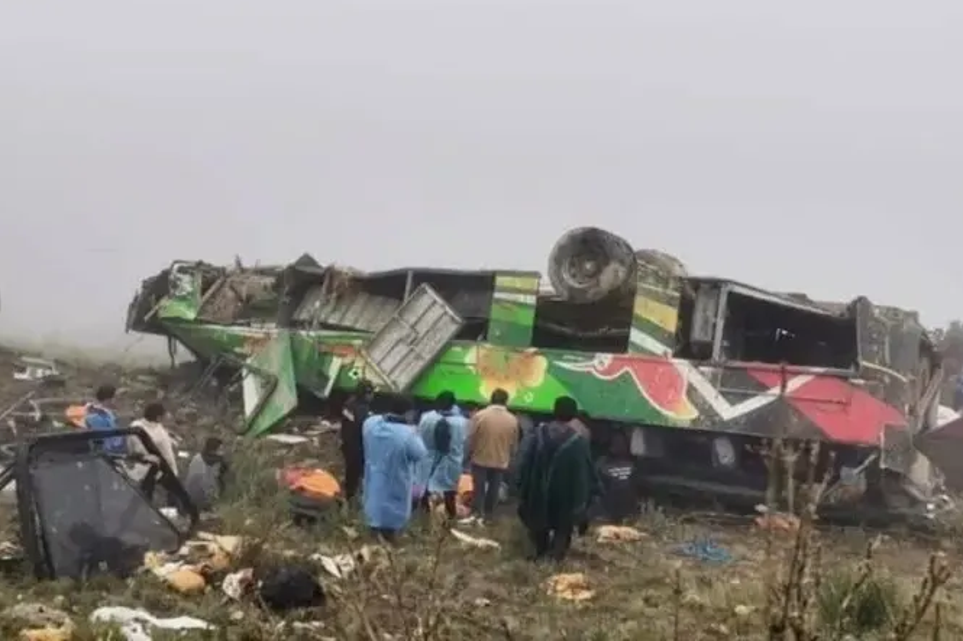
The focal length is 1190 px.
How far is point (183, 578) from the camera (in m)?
7.031
